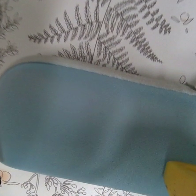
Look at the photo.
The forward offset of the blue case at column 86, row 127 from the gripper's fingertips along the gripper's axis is 3.1 cm.
